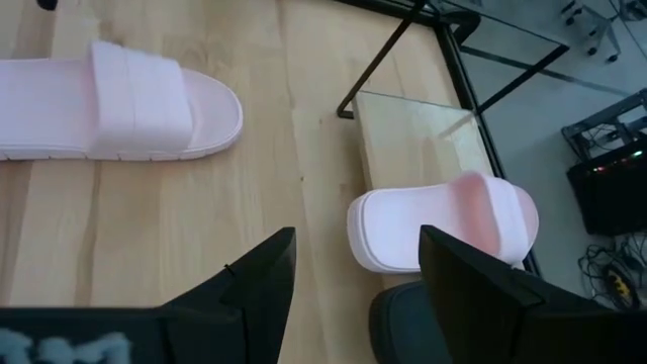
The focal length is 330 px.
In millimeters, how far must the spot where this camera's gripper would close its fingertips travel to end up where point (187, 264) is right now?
223

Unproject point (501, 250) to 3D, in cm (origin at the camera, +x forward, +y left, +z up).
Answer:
(30.2, -16.5, -6.2)

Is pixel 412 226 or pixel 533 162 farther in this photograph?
pixel 533 162

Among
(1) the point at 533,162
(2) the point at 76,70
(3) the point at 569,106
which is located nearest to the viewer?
(2) the point at 76,70

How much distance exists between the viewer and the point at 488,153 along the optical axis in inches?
18.95

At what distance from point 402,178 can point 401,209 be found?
6.5 centimetres

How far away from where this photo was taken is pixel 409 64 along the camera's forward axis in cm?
52.8

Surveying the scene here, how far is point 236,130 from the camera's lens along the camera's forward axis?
319 mm

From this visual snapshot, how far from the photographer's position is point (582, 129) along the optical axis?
7.576 feet

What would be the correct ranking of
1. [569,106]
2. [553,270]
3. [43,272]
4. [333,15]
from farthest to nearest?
[569,106]
[553,270]
[333,15]
[43,272]

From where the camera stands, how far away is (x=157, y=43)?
0.36 m

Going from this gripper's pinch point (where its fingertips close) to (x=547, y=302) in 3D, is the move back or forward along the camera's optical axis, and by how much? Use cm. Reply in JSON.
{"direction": "back", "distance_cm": 5.1}

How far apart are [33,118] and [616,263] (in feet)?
8.97

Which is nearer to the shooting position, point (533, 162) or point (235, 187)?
point (235, 187)

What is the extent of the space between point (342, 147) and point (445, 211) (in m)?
0.14

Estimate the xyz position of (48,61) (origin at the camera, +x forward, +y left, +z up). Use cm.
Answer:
(27.7, 23.7, 10.5)

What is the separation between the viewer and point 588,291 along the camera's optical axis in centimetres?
179.7

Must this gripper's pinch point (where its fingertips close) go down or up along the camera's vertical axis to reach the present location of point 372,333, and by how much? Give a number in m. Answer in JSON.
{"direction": "down", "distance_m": 0.103}

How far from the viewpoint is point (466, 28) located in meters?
0.61

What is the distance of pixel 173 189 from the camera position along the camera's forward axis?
30.2 centimetres

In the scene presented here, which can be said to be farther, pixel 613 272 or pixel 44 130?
pixel 613 272

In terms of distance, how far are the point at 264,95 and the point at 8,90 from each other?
223mm

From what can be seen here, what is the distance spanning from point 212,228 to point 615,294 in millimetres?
2455

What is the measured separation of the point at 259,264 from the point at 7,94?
307mm

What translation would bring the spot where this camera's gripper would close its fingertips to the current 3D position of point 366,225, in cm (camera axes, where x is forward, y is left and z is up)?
(17.2, -2.5, -1.8)

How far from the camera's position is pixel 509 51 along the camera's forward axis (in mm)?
2498

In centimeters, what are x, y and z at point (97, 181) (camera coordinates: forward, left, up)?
(27.9, 19.5, 0.2)
